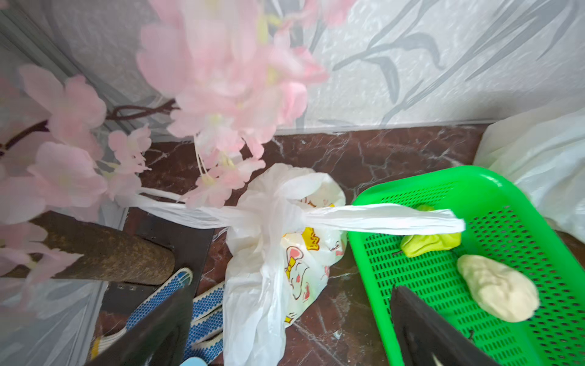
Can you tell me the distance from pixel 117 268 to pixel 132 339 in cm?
22.9

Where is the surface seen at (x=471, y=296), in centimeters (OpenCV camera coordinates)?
(27.7, 16.4, 31.4)

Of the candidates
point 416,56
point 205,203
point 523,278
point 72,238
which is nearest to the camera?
point 205,203

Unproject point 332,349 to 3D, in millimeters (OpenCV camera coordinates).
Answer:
(61, 232, 303)

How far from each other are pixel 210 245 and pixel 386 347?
29.2cm

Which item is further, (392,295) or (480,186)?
(480,186)

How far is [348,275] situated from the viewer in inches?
13.61

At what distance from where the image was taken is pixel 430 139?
0.465 meters

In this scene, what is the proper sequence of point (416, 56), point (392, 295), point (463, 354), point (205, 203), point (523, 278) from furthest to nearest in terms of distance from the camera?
point (416, 56) > point (523, 278) > point (205, 203) > point (392, 295) > point (463, 354)

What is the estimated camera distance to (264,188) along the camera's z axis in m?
0.258

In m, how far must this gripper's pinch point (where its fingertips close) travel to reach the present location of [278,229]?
0.127

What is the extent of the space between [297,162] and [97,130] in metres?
0.331

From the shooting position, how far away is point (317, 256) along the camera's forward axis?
10.41 inches

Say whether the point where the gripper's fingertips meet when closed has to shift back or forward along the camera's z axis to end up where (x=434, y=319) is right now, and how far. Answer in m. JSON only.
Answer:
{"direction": "back", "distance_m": 0.024}

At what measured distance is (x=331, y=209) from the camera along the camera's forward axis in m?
0.226

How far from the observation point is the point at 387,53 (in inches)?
14.27

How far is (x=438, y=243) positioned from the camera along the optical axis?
32.5 cm

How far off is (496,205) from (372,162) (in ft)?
0.665

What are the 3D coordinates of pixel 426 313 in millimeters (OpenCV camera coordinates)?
(49, 44, 74)

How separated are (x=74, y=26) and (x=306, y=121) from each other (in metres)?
0.403

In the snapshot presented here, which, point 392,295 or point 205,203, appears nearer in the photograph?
point 392,295

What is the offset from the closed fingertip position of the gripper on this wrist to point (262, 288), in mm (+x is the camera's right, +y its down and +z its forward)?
(-28, 46, 104)

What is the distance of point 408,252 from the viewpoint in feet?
1.109

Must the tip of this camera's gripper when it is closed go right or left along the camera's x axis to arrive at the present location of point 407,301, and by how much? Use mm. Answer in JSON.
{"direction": "right", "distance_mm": 46}

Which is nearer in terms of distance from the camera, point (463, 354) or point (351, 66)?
point (463, 354)

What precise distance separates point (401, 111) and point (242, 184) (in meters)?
0.450

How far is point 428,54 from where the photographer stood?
36.9 centimetres
